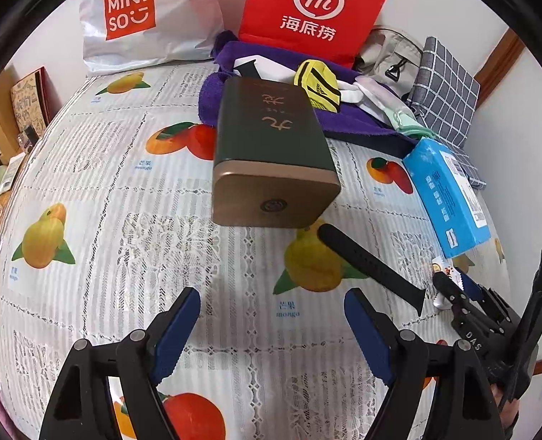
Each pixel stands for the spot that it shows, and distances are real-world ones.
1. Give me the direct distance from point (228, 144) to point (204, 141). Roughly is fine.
~93 millimeters
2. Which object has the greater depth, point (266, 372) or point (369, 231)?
point (369, 231)
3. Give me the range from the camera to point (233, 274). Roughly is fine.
~150 millimeters
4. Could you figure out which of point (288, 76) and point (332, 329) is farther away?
point (288, 76)
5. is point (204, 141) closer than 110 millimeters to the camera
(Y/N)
N
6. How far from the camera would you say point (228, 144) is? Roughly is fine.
~123 millimeters
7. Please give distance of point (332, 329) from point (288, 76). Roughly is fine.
~291 millimeters
